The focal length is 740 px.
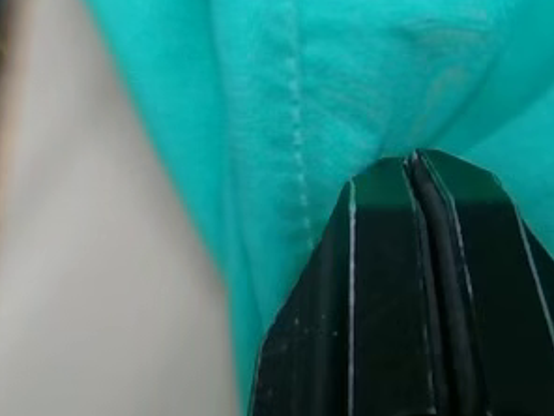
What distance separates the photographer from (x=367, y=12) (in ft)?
0.327

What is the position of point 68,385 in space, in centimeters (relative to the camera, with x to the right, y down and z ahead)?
(-2.9, 2.4, 10.9)

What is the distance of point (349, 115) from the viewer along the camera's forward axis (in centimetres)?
9.5

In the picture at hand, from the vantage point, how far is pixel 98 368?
0.354 ft

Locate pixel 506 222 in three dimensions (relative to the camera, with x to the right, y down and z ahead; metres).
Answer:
(0.022, 0.001, 0.070)

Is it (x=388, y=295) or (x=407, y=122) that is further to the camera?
(x=407, y=122)

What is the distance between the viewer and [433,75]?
0.098m

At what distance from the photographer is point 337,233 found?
75mm

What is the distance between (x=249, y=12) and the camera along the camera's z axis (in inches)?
3.97

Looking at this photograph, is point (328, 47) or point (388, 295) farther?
point (328, 47)

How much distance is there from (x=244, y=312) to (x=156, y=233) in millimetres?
21

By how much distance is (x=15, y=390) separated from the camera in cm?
11.1

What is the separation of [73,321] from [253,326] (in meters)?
0.030

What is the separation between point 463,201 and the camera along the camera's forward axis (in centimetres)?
7.2

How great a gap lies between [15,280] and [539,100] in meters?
0.080

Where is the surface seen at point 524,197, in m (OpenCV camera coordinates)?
(0.031, -0.001, 0.090)

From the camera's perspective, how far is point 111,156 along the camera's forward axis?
117 mm
